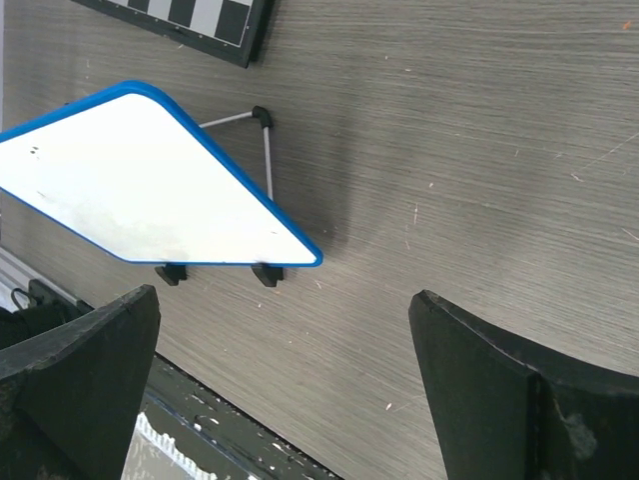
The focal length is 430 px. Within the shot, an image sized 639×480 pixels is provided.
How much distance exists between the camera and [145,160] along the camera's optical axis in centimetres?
28.6

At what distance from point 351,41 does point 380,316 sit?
0.763ft

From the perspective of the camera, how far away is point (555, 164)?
0.299m

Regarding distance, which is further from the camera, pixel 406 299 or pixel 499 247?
pixel 406 299

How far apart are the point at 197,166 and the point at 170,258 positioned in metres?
0.215

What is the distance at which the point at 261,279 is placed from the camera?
1.333 feet

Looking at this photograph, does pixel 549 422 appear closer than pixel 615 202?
Yes

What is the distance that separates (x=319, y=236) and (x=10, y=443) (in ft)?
1.107

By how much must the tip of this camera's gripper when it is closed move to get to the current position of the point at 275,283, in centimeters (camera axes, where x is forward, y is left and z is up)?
(26.2, 3.0, -2.2)

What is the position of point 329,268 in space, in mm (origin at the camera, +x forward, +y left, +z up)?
(397, -9, -26)

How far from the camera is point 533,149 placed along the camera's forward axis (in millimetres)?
304

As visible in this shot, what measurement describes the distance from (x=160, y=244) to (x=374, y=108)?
24.6cm

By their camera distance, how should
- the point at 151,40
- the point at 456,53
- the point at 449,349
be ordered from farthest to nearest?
the point at 151,40, the point at 456,53, the point at 449,349

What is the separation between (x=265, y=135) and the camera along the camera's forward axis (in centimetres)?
41.4

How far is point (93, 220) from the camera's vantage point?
1.366 ft

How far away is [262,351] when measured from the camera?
0.451 metres

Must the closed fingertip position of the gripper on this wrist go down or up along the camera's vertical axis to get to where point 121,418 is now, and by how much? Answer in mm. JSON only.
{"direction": "down", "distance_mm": 29}

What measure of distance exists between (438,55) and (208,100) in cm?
23.9

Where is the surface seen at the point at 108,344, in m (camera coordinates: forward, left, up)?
(0.106, 0.054, -0.027)

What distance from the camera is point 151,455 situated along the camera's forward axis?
57.1 cm

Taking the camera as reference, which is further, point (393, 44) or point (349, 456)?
point (349, 456)

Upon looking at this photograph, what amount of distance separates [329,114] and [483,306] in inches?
7.95

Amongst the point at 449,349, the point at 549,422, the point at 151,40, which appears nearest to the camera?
the point at 549,422

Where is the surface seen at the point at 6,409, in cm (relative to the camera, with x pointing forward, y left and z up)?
(6.6, 5.1, -2.8)

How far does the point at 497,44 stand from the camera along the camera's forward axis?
12.11 inches

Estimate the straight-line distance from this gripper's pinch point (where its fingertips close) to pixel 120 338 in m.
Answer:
0.055

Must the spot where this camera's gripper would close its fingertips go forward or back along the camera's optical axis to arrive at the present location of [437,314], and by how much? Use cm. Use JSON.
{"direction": "back", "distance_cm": 2.3}
